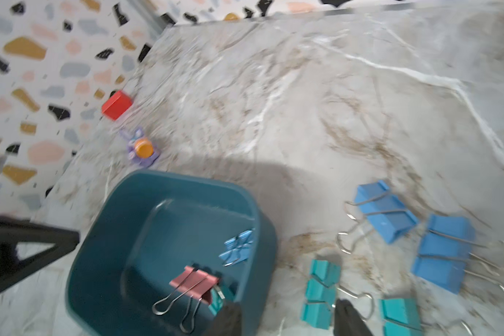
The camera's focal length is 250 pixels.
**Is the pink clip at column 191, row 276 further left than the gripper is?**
yes

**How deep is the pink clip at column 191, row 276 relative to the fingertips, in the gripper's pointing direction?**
13.8 centimetres

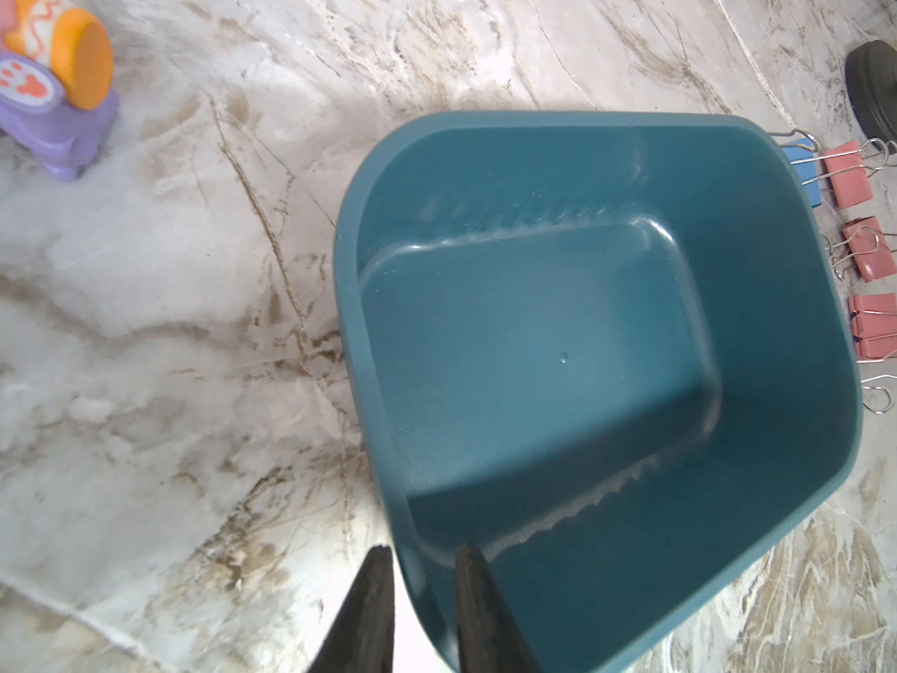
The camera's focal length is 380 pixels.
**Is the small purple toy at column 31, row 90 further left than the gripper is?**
yes

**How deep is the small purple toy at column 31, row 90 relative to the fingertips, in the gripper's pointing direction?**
5.5 centimetres

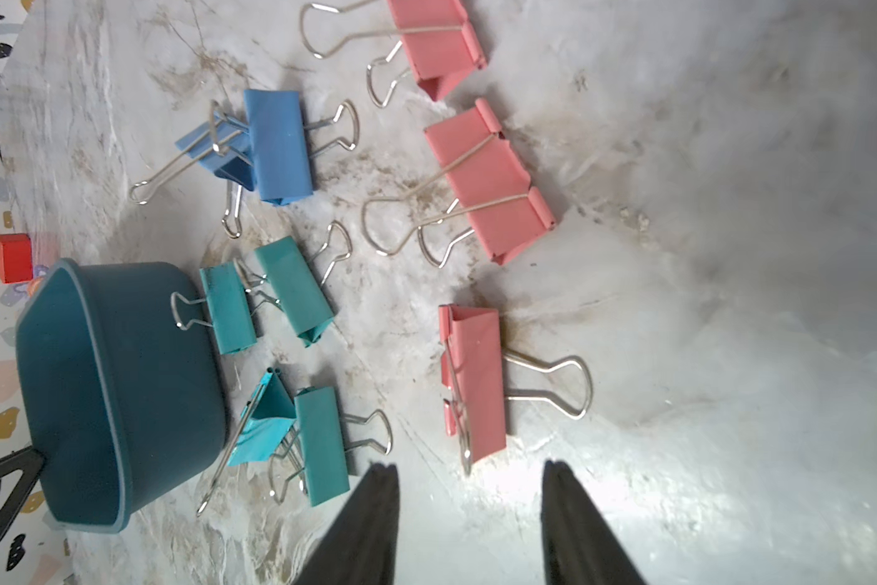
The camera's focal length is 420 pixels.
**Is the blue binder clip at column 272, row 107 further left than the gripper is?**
yes

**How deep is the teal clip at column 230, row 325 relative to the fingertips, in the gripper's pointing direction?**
14.3 centimetres

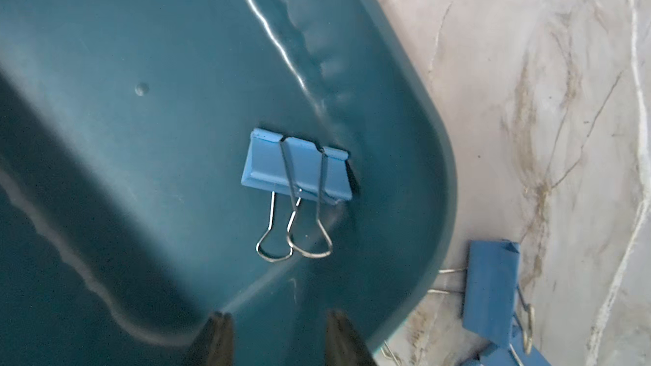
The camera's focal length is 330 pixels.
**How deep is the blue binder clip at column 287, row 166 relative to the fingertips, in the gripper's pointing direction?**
7.2 centimetres

